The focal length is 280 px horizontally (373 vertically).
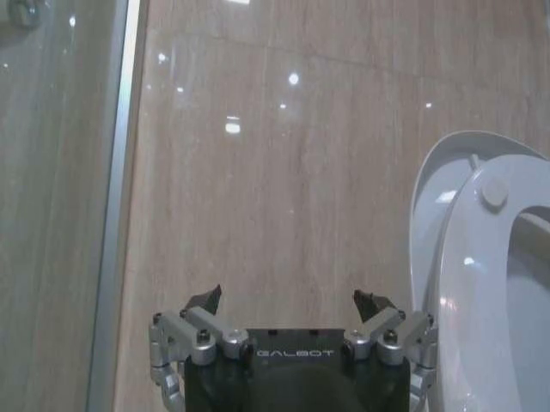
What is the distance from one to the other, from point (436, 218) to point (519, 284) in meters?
0.152

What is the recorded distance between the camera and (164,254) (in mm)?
533

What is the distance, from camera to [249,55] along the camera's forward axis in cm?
62.6

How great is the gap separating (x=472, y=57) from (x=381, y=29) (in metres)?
0.260

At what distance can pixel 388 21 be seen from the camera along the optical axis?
2.271 ft

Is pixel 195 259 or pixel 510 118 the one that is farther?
pixel 510 118

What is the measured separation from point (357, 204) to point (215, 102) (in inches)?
13.99

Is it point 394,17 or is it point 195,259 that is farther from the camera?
point 394,17

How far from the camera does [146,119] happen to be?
57.2 centimetres

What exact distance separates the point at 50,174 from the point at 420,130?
0.781 metres

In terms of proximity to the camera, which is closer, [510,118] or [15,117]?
[15,117]

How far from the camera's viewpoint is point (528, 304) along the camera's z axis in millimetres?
365

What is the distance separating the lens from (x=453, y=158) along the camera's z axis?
1.350ft

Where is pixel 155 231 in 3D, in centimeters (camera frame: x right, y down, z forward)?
(-23.1, 3.0, 53.8)

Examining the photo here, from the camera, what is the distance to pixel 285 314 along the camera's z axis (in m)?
0.555

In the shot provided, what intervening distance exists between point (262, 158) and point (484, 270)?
0.417 metres

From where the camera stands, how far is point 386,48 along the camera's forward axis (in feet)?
2.242

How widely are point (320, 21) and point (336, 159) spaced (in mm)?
258

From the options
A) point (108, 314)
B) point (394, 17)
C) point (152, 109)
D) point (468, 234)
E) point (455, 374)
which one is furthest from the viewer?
point (394, 17)

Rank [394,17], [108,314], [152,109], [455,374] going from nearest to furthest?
[455,374], [108,314], [152,109], [394,17]

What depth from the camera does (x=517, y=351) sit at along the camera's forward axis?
34.8 cm

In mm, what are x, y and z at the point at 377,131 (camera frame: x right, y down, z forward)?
(245, -141, 655)

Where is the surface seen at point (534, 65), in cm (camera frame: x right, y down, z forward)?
(71.7, -30.0, 75.0)
